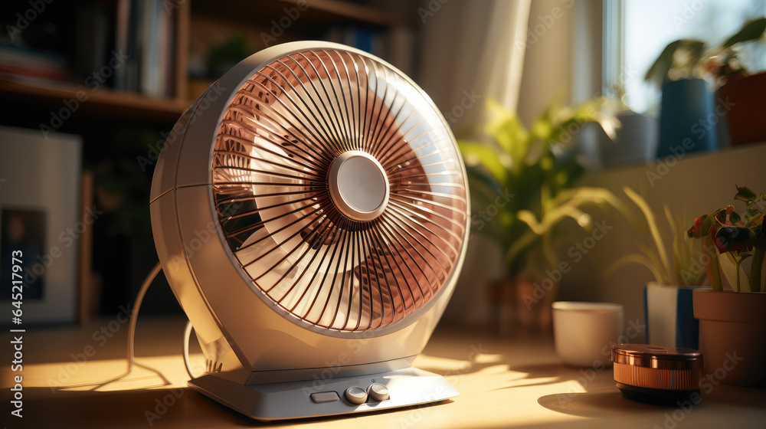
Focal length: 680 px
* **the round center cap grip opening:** 2.4 in
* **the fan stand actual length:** 8.5 in
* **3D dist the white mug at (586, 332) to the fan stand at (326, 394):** 13.0 in
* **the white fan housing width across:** 10.2 in
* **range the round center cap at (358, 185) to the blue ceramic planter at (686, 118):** 24.4 in
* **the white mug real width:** 3.1 in
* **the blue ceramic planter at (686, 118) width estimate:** 4.4 in
